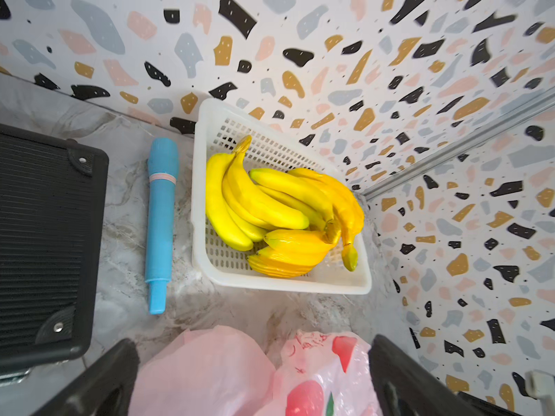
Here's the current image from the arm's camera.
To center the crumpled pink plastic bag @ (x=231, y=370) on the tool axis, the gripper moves 2 cm left and 16 cm down.
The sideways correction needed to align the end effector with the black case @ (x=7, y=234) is 21 cm left.
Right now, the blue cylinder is 25 cm from the gripper tips.
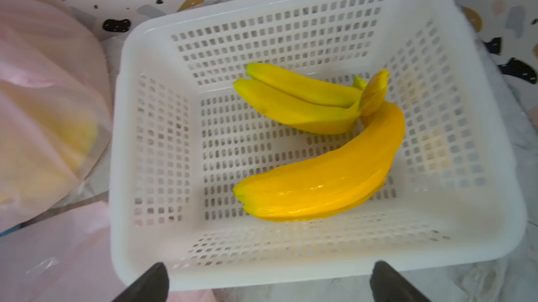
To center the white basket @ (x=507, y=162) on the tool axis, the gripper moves 19 cm right and 1 cm up.
